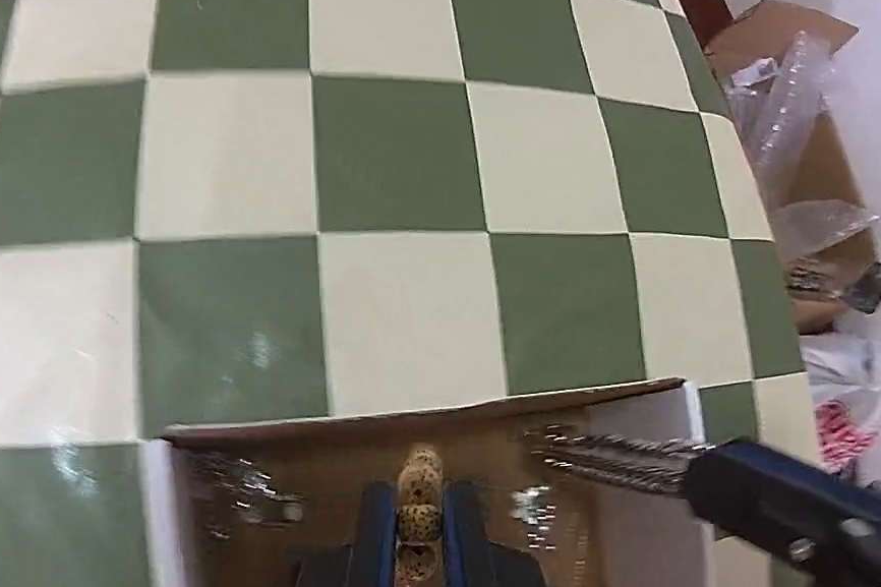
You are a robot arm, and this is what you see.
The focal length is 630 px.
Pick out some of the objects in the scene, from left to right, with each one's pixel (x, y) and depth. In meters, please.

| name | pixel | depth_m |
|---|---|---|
| clear plastic packaging | [746, 96] | 0.768 |
| clear plastic packaging | [782, 125] | 0.738 |
| clear plastic packaging | [804, 229] | 0.740 |

